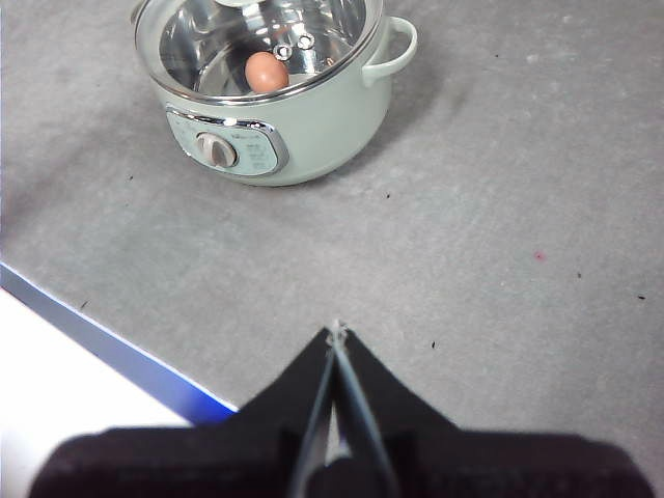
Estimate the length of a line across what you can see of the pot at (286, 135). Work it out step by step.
True size ~ 22.5 cm
Edges: (157, 92), (390, 92)
Size in pixels = 390 - 157 = 233 px
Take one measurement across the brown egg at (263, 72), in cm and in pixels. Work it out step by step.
True size ~ 4.4 cm
Edges: (245, 72), (287, 72)
Size in pixels = 287 - 245 = 42 px
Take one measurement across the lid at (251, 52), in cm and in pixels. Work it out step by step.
True size ~ 20.9 cm
Edges: (139, 52), (358, 52)
Size in pixels = 358 - 139 = 219 px
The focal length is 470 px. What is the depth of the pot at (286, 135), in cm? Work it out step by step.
Depth = focal length * true size / size in pixels = 470 * 22.5 / 233 = 45.4 cm
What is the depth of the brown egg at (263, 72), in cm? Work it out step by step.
Depth = focal length * true size / size in pixels = 470 * 4.4 / 42 = 49.2 cm
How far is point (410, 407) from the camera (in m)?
0.088
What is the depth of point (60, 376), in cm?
43.3
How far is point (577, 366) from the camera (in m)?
0.386
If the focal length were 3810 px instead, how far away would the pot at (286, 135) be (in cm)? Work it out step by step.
Depth = focal length * true size / size in pixels = 3810 * 22.5 / 233 = 367.9 cm
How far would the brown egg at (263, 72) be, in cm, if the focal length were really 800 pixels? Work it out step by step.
Depth = focal length * true size / size in pixels = 800 * 4.4 / 42 = 83.8 cm
